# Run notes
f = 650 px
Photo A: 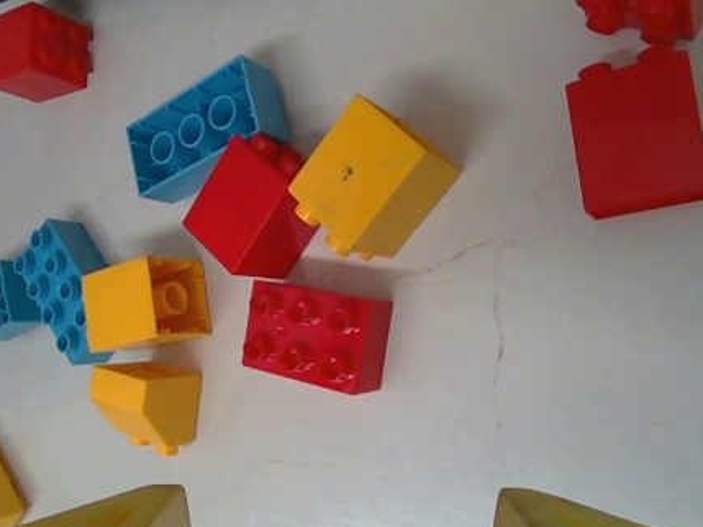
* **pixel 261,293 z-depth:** 23 cm
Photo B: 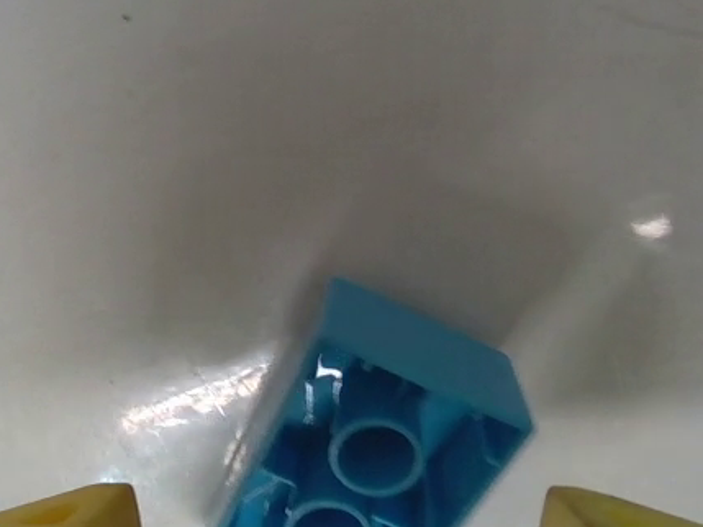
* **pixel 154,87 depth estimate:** 9 cm
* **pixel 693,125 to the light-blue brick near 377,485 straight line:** 7 cm
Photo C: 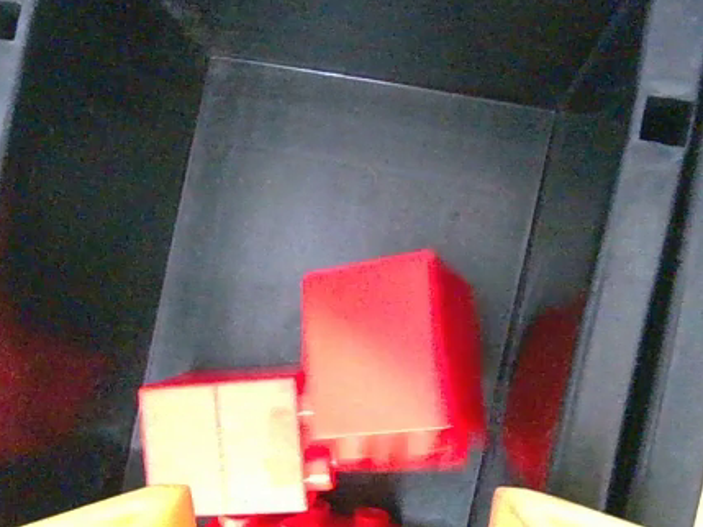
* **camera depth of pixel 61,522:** 8 cm
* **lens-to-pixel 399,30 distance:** 15 cm
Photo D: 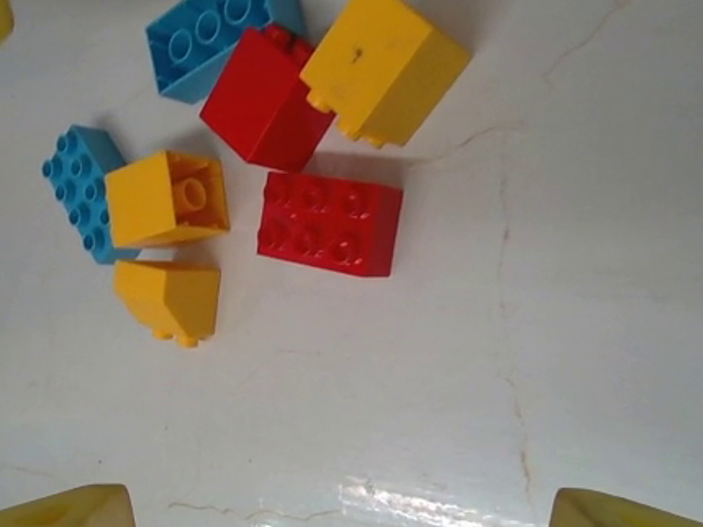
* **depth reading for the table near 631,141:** 19 cm
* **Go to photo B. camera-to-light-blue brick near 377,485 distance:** 9 cm
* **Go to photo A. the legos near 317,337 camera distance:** 22 cm
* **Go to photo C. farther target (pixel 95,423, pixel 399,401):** pixel 95,423
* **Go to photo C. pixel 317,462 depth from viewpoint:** 15 cm
